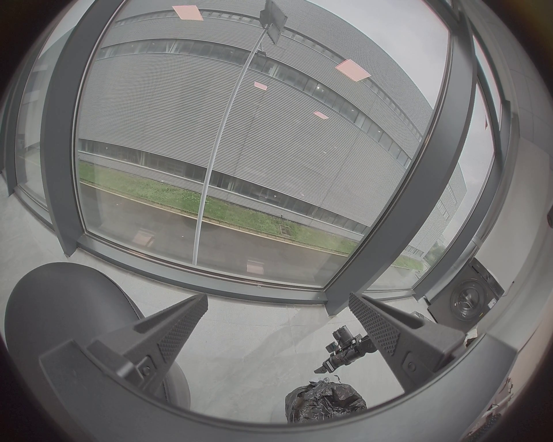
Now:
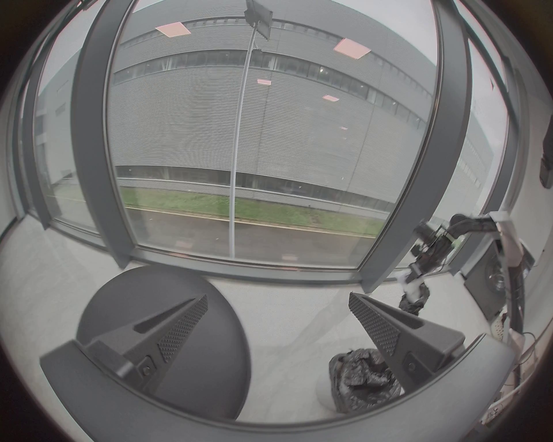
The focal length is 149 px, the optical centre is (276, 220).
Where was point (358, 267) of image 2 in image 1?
[324, 287]
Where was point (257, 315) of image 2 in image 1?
[208, 333]
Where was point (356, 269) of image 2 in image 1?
[322, 289]
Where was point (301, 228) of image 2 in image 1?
[268, 240]
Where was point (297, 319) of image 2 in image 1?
[254, 341]
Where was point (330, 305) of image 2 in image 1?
[291, 327]
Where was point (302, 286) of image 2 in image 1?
[262, 303]
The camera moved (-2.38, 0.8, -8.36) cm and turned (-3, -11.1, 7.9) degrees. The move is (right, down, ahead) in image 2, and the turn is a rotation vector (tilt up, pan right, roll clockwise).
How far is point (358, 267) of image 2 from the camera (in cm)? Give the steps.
In image 1: (324, 287)
Lens distortion: too large to triangulate
Depth by eye ≈ 84.5 cm
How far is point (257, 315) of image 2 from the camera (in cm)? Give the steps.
In image 1: (208, 333)
Lens distortion: too large to triangulate
Depth by eye ≈ 60.5 cm
